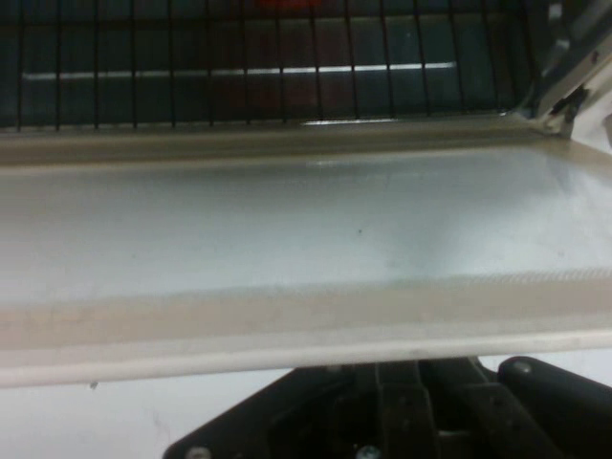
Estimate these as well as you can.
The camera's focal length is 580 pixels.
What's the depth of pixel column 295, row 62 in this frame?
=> 40 centimetres.
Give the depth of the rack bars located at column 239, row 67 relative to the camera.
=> 40 centimetres.
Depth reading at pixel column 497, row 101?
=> 40 centimetres.
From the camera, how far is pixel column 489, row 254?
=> 42 centimetres.
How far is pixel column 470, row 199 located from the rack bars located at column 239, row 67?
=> 19 centimetres.
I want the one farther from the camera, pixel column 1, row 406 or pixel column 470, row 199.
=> Pixel column 470, row 199.
